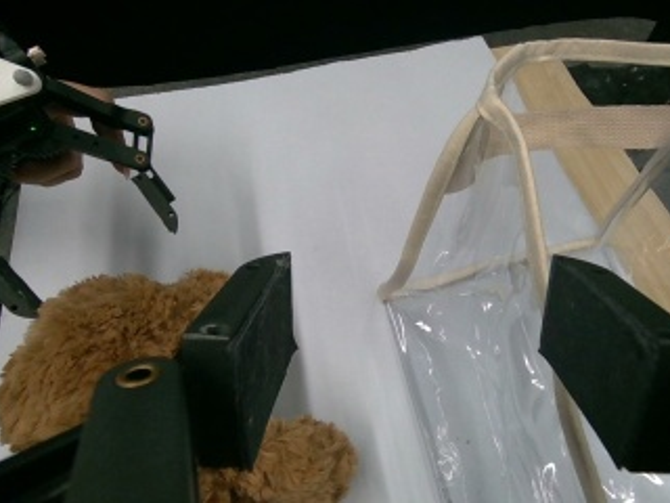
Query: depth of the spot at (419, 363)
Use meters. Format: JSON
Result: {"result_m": 0.340}
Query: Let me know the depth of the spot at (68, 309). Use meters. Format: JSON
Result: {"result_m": 0.250}
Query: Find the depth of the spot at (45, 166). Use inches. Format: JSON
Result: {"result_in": 11.2}
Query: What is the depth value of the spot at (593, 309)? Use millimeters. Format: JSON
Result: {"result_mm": 77}
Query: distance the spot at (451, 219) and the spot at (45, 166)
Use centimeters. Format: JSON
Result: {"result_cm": 30.3}
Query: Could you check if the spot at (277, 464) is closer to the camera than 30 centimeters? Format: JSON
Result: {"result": true}
